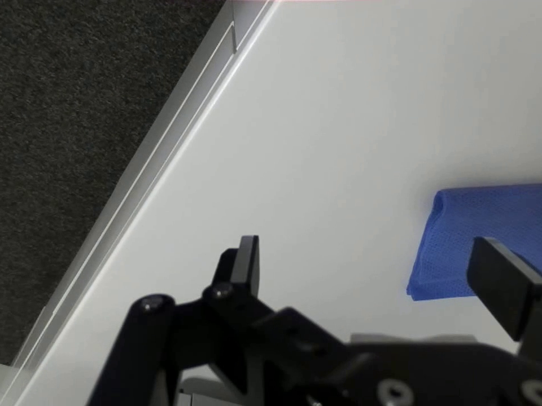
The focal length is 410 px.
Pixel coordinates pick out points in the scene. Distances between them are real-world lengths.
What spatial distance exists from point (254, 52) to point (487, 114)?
18.7 centimetres

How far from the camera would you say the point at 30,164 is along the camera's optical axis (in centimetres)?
139.1

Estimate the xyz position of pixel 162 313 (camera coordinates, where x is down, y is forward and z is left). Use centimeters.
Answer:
(2.7, 10.2, 2.6)

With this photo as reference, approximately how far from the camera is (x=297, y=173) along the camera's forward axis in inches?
12.91

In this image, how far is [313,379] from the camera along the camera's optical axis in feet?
0.259

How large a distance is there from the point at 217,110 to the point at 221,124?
0.036 feet

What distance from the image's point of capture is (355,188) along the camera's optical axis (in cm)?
34.1

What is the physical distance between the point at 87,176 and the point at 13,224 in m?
0.338

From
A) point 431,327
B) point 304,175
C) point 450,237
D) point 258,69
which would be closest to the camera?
point 258,69

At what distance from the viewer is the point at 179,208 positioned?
0.335 metres

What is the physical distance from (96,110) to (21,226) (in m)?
0.546

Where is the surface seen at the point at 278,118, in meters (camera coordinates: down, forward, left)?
(-0.062, 0.301, -0.005)

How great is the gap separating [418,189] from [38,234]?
5.054 ft

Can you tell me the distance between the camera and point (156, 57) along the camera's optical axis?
4.057 feet

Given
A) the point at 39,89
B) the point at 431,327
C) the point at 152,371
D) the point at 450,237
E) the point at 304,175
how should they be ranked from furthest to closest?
the point at 39,89 > the point at 431,327 > the point at 450,237 > the point at 304,175 > the point at 152,371

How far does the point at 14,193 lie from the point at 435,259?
146.9cm

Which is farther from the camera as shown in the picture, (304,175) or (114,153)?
(114,153)

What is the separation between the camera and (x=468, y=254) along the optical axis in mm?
383

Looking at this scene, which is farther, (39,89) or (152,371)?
(39,89)

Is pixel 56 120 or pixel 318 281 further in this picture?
pixel 56 120

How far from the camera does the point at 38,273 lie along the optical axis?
64.82 inches

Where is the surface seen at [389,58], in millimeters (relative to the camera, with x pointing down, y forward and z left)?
(-101, 285, -83)

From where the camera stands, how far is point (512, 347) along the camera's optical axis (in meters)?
0.484
